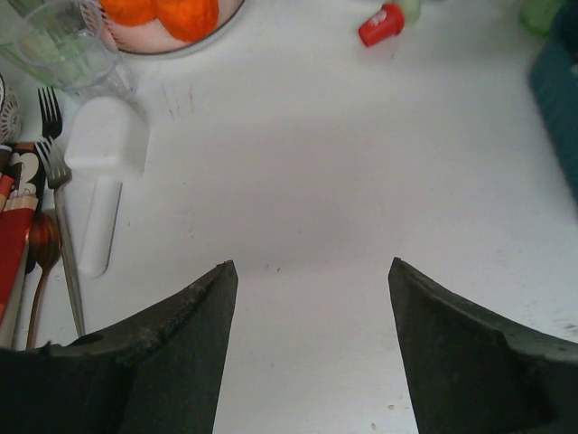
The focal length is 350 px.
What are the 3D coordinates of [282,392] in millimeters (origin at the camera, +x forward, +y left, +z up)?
(295, 6, -146)

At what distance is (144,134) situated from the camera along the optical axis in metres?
0.383

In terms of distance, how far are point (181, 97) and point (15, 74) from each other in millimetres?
195

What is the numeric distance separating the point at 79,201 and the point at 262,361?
25.5 centimetres

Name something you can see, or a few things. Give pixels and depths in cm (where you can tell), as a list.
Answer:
- white scoop (104,172): 35.3 cm
- clear glass (63,45)
- red capsule (381,25): 38.1 cm

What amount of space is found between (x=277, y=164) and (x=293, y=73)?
116 millimetres

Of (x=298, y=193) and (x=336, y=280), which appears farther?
(x=298, y=193)

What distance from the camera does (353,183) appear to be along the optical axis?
35.0 cm

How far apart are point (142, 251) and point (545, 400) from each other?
348 mm

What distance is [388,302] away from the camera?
309mm

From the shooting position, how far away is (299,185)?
0.355 meters

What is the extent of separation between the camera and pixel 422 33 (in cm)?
40.3

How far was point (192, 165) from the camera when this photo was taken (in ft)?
1.229

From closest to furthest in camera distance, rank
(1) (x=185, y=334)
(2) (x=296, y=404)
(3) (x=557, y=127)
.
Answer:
(1) (x=185, y=334) < (2) (x=296, y=404) < (3) (x=557, y=127)

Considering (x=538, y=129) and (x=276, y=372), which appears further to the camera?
(x=538, y=129)

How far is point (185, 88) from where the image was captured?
16.07 inches

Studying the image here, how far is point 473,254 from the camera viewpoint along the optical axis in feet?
1.034

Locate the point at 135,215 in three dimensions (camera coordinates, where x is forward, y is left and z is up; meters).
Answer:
(0.362, 0.158, 0.003)
